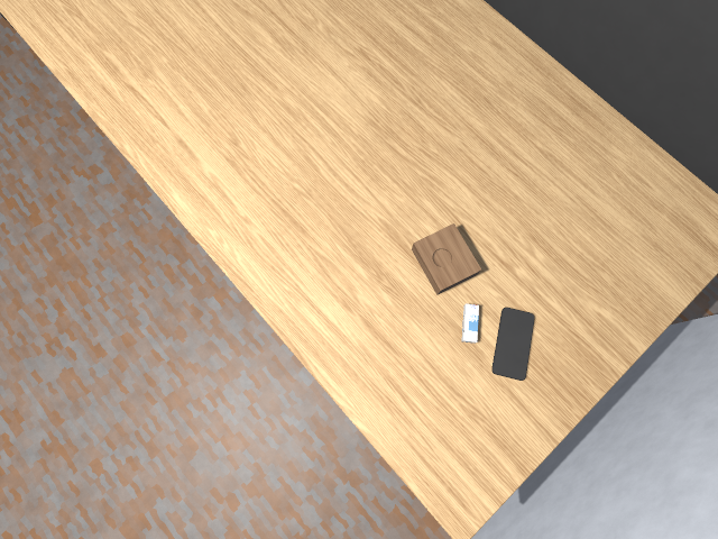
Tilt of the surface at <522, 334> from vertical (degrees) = 90°
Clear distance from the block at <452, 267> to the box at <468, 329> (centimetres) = 4.8 centimeters
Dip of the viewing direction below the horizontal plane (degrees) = 75°
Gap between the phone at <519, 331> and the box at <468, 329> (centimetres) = 4.5 centimeters
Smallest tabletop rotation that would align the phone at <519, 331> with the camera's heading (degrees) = 14°
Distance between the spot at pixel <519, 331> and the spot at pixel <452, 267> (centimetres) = 20.6 centimeters
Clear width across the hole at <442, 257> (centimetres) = 4.4 centimeters
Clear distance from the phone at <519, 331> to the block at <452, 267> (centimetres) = 9.5 centimeters
